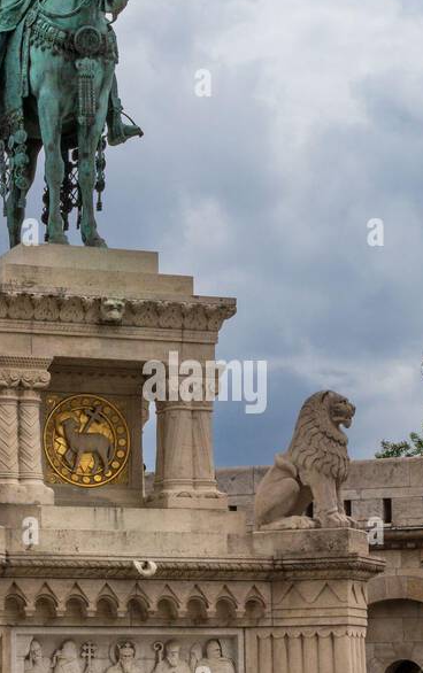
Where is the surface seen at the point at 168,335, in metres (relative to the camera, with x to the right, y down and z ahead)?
(-0.45, -0.01, 20.10)

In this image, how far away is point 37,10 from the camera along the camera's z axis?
21348mm

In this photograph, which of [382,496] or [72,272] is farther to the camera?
[382,496]

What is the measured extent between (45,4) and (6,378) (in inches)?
174

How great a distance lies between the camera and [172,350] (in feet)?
65.8

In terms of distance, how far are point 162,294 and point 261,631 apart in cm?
376

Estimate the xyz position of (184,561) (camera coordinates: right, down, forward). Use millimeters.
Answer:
(-260, 2161, 18459)

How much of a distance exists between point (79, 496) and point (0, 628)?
2.56m

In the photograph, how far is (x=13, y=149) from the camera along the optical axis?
21488mm

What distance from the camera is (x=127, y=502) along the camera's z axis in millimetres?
20293

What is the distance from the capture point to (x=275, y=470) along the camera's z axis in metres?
19.4

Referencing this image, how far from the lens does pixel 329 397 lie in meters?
19.4

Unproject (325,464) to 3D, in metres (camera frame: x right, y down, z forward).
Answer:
(1.13, 1.27, 19.07)

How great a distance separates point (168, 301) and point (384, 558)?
49.3 ft

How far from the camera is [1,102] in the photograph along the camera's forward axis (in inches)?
856

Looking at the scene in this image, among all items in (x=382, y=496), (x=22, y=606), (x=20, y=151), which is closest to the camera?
(x=22, y=606)

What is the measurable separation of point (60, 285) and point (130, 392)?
5.05 ft

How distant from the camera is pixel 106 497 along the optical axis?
20201mm

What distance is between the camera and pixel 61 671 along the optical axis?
59.5ft

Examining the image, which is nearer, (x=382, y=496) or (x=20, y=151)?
(x=20, y=151)

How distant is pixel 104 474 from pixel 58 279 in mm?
2143

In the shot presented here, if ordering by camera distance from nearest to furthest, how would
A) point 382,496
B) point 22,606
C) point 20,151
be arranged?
point 22,606 → point 20,151 → point 382,496
